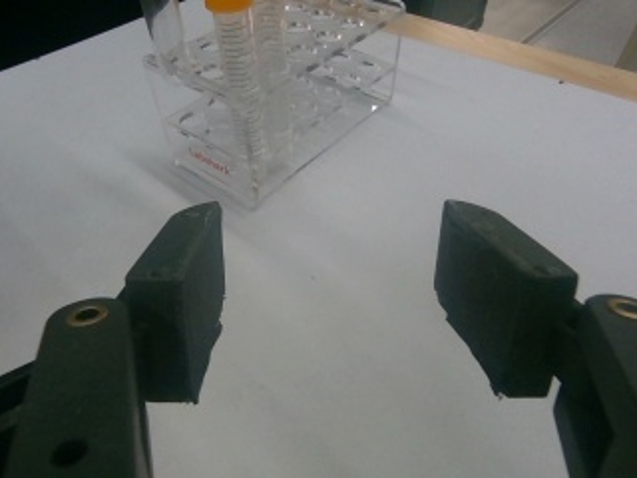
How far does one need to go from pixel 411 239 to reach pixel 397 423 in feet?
0.34

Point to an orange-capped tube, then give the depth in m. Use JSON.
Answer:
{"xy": [239, 68], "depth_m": 0.208}

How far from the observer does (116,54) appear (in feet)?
1.33

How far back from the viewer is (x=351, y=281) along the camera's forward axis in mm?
224

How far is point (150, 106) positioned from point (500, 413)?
31.7 centimetres

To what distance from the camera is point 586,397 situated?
0.220ft

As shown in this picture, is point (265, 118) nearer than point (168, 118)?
Yes

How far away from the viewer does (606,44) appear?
6.394 ft

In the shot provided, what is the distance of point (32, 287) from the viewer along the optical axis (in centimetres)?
22.1

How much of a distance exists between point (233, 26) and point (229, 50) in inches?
0.48

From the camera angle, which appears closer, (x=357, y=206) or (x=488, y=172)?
(x=357, y=206)

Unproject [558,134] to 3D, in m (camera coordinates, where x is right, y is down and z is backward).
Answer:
(0.169, -0.074, -0.311)

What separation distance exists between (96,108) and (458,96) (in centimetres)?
28.9

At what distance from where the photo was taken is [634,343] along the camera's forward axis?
0.06 m

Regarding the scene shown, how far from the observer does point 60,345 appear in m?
0.06

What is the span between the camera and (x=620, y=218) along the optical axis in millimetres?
255

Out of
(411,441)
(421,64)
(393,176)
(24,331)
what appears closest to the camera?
(411,441)

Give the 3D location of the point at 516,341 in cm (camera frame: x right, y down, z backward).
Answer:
(3.5, 1.8, -7.8)
